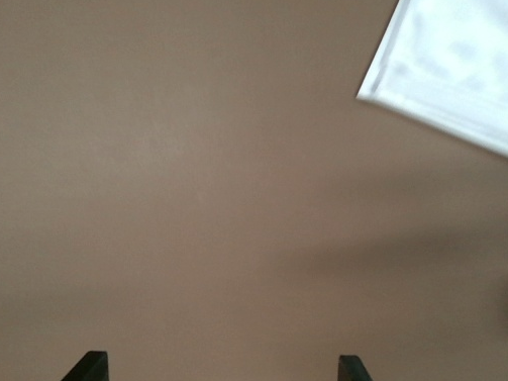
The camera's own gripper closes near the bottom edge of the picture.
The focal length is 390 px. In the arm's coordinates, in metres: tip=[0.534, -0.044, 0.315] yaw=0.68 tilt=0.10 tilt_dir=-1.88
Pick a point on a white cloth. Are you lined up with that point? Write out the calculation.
White cloth: at (471, 60)
Going straight down, the gripper lands at: (262, 239)
Offset right in the image ≈ 0.230 m
Offset up in the image ≈ 0.199 m
Image right, in the arm's axes = (cos(yaw), sin(yaw)) = (cos(0.68), sin(0.68)) = (0.778, 0.629)
Image up, in the arm's axes = (-sin(yaw), cos(yaw)) = (-0.629, 0.778)
Move = offset right · image right + offset up · image up = 0.230 · (0.778, 0.629) + 0.199 · (-0.629, 0.778) = (0.054, 0.299) m
Goal = tip + move = (0.534, -0.044) + (0.054, 0.299) = (0.588, 0.255) m
Length of the move = √(0.054² + 0.299²) = 0.304 m
Lined up (within 0.02 m)? 0.304 ≥ 0.02, so no
